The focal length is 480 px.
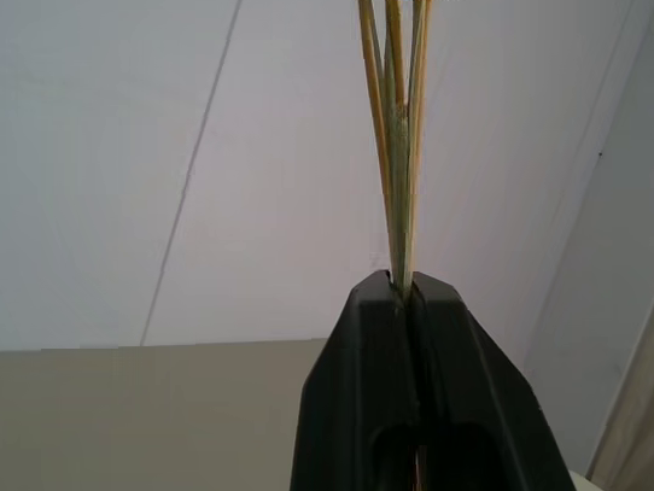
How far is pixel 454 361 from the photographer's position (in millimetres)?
66

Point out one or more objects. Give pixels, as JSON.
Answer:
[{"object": "stalks", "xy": [393, 118]}]

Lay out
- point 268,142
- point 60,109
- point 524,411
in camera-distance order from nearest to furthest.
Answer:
point 524,411
point 60,109
point 268,142

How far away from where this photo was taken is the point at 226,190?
595 mm

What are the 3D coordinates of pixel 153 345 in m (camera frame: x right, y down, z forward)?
(-0.215, 0.125, 0.597)

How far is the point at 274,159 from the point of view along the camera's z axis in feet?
2.07

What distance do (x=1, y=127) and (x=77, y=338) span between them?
0.23m

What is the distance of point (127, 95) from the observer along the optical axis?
1.601ft

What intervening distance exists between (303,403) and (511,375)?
0.03 m

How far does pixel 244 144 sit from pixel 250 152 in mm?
14

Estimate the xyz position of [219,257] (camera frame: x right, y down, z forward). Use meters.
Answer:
(-0.138, 0.016, 0.618)

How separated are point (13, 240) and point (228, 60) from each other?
0.29 meters

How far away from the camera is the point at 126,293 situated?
0.55m

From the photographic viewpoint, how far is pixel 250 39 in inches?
21.99

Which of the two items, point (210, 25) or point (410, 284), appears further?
point (210, 25)

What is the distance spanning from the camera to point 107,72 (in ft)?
1.54

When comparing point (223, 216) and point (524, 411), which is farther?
point (223, 216)

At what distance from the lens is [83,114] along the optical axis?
46.6 cm
